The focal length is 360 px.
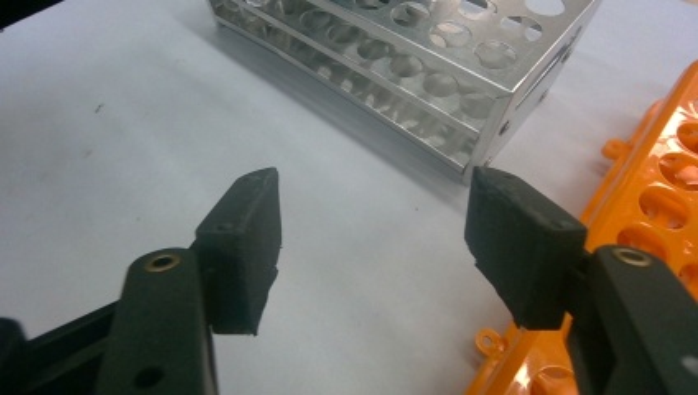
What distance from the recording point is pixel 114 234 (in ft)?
0.666

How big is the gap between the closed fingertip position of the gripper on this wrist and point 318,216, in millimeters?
95

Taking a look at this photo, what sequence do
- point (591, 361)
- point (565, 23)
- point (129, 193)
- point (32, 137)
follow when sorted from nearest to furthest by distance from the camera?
1. point (591, 361)
2. point (565, 23)
3. point (129, 193)
4. point (32, 137)

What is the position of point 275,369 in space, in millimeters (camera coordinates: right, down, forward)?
(-34, 80, 165)

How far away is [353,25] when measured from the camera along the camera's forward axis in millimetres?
198

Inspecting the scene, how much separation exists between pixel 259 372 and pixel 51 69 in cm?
28.4

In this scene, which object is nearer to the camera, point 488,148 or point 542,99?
point 488,148

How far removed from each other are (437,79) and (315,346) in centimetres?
14.5

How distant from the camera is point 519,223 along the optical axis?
0.079m

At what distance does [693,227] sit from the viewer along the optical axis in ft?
0.451

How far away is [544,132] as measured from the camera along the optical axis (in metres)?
0.225

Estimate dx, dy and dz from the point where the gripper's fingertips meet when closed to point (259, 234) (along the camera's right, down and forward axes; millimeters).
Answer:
(-29, 2, -30)

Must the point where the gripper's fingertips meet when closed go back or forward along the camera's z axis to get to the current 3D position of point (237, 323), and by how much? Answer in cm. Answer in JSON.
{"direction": "back", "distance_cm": 3.6}

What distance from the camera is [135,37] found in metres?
0.292

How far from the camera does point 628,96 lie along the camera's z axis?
0.237 m

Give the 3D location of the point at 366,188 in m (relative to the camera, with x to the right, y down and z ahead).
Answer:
(0.010, -0.005, 0.211)

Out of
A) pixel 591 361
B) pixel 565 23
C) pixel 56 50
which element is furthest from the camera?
pixel 56 50

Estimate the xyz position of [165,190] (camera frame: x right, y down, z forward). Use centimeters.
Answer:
(-11.1, -0.4, 21.7)

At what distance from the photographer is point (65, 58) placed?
28.2 centimetres

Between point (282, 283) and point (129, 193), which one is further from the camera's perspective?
point (129, 193)

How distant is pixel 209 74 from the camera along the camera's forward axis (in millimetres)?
266

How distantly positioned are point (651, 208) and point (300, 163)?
0.174 metres

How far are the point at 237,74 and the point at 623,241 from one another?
0.825ft

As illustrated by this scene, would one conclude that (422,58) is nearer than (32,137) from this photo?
Yes

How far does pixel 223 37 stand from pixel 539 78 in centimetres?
23.5

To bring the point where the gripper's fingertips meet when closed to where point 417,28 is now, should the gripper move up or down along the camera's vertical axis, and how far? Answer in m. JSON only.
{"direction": "up", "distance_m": 0.086}

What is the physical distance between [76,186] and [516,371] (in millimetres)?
255
